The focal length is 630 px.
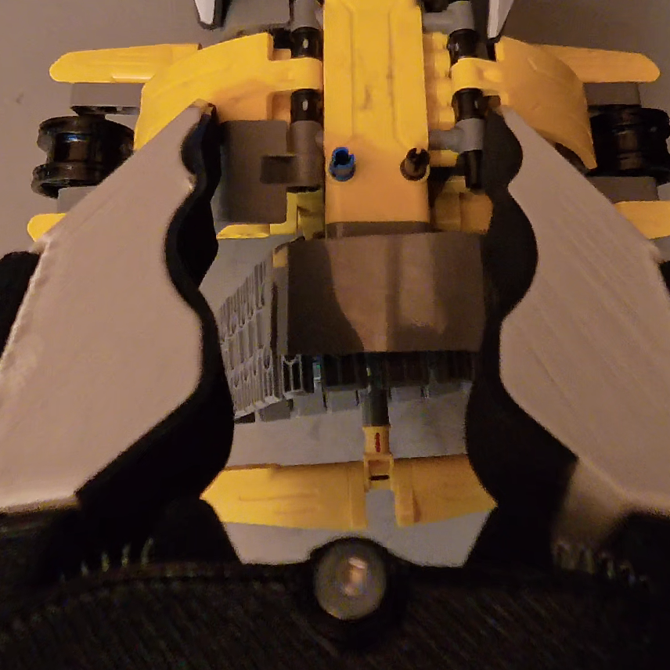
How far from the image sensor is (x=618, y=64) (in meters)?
0.187

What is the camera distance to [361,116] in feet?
0.446

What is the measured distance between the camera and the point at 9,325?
8.4 centimetres

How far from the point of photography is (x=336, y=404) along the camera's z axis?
170 mm

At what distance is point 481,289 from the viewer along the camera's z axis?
0.421ft

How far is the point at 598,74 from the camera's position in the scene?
0.612 feet

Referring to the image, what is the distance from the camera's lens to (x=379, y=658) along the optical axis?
2.18 inches

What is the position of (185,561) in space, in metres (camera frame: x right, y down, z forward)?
(-0.013, 0.019, 0.064)

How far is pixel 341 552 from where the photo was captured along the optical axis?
0.202 feet

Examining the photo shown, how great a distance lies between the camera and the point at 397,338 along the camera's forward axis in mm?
129
